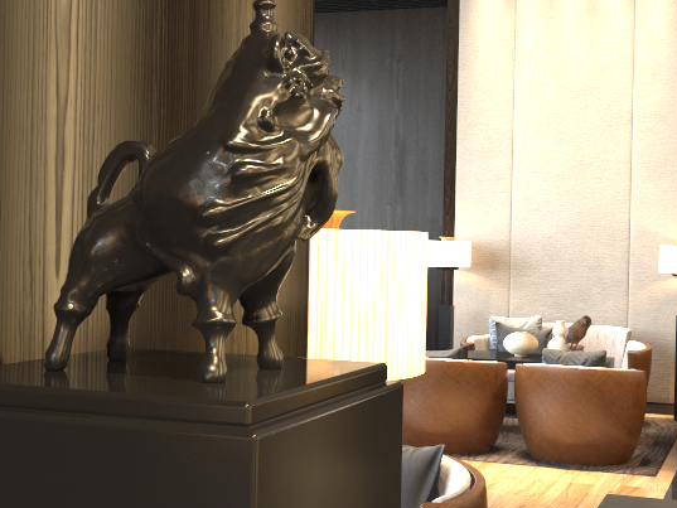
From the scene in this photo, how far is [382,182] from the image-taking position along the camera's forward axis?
12667mm

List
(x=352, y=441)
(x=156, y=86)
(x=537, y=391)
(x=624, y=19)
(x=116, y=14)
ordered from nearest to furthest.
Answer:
(x=352, y=441), (x=116, y=14), (x=156, y=86), (x=537, y=391), (x=624, y=19)

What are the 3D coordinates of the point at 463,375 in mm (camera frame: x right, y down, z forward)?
(751, 728, 6685)

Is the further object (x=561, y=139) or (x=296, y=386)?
(x=561, y=139)

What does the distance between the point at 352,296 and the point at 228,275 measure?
2.75 ft

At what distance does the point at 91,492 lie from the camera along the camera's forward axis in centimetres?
62

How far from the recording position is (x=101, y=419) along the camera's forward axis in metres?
0.62

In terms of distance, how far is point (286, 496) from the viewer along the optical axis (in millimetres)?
615

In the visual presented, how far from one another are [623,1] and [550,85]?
2.82 ft

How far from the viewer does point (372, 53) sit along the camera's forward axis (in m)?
12.7

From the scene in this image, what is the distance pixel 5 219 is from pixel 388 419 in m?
0.32

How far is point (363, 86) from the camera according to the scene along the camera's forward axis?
12751mm

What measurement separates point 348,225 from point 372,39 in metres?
2.13

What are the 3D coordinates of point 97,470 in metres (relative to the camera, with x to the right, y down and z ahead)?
(-0.13, 0.12, 0.61)

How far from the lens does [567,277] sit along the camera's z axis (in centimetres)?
889

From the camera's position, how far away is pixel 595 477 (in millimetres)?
6238

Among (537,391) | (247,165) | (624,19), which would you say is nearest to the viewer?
(247,165)

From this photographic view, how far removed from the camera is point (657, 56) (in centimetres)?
862

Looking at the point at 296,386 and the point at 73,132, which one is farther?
the point at 73,132

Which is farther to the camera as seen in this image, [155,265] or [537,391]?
[537,391]

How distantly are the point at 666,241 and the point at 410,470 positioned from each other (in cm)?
559

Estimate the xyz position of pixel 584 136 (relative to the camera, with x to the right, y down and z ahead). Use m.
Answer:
(1.97, -0.94, 8.84)

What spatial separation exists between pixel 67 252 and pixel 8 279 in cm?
7
